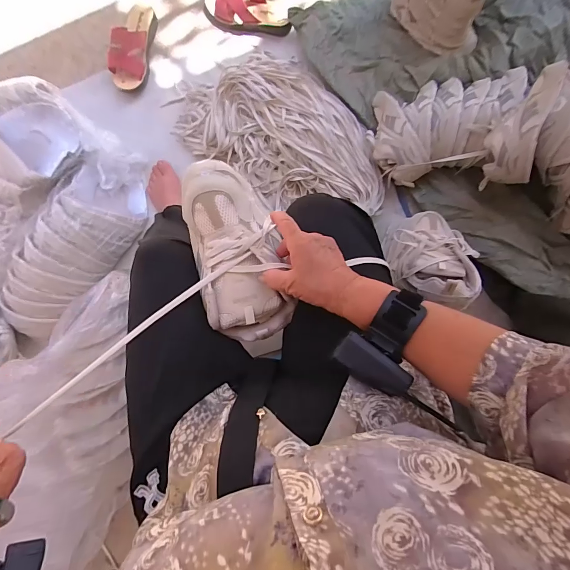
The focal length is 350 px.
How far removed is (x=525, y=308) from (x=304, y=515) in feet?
2.410

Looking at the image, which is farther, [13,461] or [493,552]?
[13,461]

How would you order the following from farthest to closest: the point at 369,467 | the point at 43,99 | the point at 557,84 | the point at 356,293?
1. the point at 43,99
2. the point at 557,84
3. the point at 356,293
4. the point at 369,467

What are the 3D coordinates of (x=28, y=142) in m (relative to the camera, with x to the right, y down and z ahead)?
(-0.556, -0.309, 0.751)

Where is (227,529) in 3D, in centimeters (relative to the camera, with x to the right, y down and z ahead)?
(-3.3, 13.8, 19.6)

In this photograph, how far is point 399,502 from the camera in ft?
0.605

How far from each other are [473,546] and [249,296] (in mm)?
306

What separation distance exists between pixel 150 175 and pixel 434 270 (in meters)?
0.682

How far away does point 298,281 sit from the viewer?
0.360 metres

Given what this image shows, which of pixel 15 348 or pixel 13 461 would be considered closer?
pixel 13 461

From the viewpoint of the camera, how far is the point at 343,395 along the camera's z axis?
1.016ft

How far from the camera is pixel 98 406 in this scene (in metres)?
0.711

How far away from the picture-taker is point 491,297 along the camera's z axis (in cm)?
80.9

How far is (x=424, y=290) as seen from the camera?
565 mm

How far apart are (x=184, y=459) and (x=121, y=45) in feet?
3.158

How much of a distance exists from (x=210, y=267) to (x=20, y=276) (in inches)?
20.32

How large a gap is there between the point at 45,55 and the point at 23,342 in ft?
2.482

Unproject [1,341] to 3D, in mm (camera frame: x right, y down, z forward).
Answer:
(-587, 116, 716)

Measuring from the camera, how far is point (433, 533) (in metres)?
0.172

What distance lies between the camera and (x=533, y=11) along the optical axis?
2.659 ft

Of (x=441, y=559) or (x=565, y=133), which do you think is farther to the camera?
(x=565, y=133)

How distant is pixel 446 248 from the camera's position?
0.588m

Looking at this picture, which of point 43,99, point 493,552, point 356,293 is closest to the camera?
point 493,552
